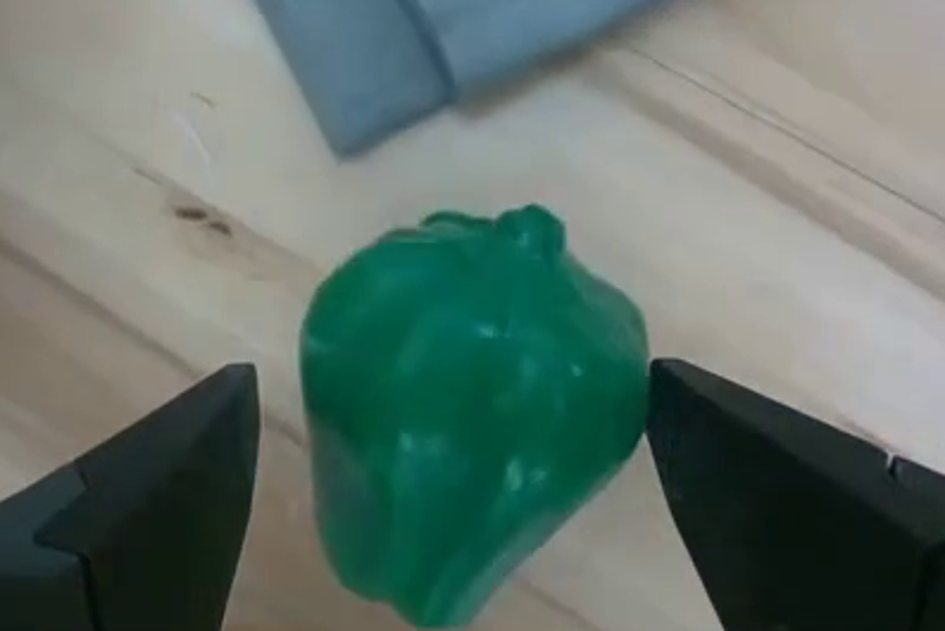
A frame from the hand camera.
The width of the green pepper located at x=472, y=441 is 2.0 inches.
